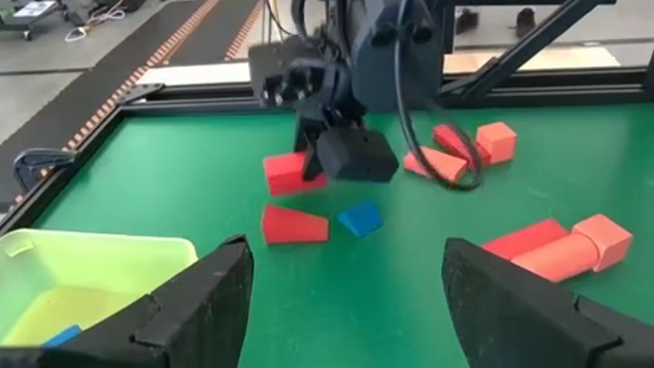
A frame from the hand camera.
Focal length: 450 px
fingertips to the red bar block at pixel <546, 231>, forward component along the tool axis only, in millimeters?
250
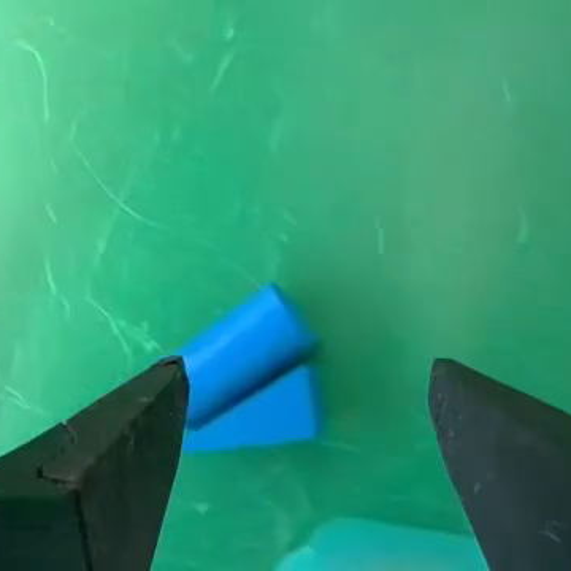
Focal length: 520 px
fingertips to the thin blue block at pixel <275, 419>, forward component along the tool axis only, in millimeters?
69
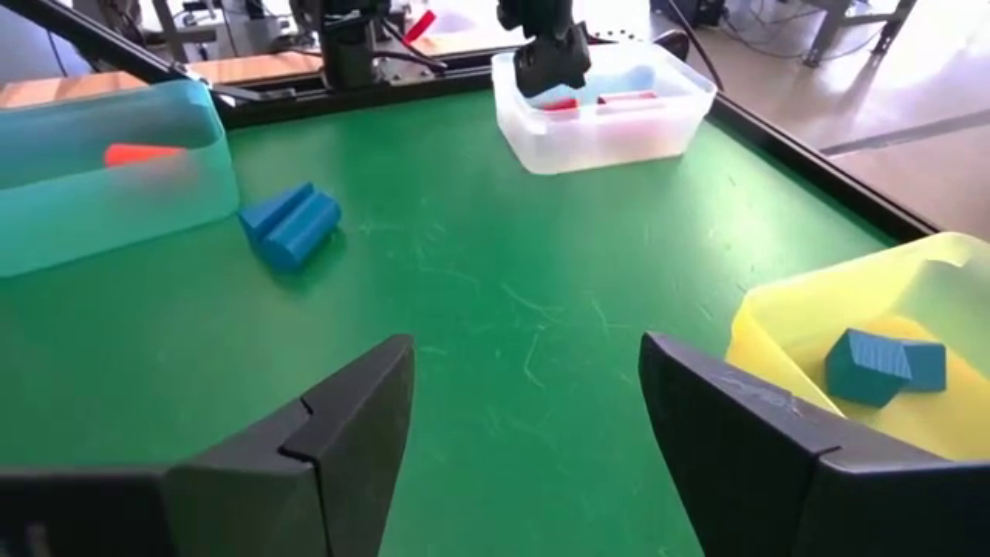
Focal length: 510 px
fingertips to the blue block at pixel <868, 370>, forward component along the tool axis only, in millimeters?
144
